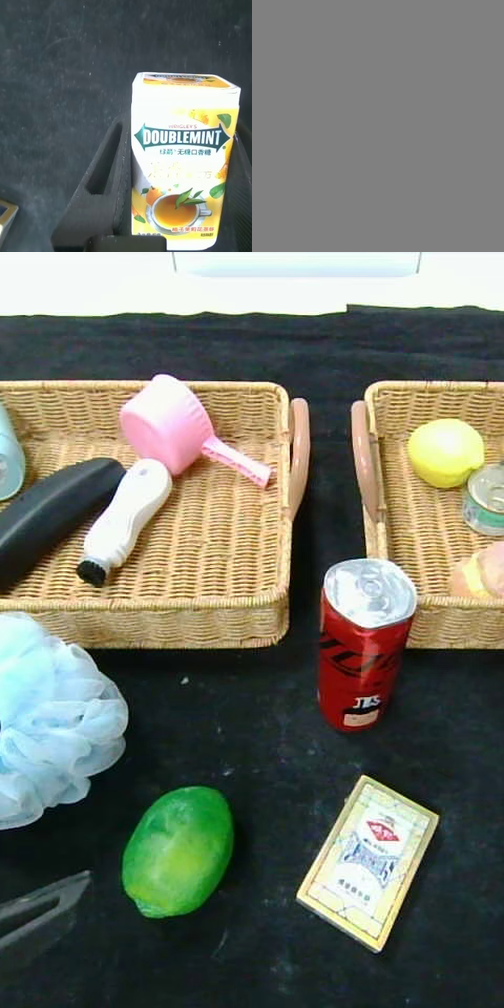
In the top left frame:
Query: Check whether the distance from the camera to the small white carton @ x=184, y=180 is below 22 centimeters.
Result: yes
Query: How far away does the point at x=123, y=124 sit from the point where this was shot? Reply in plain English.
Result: Roughly 11.1 centimeters from the viewpoint.
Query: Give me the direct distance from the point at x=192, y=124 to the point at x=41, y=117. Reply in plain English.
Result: My estimate is 8.4 centimeters.
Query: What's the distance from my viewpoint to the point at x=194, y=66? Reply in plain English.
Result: That's 11.7 centimeters.
